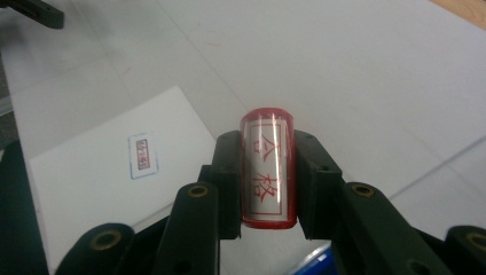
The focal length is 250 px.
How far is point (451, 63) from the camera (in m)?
0.273
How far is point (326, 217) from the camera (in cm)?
7.7
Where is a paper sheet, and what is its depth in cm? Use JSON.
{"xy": [86, 183], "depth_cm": 21.0}
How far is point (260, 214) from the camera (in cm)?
8.5
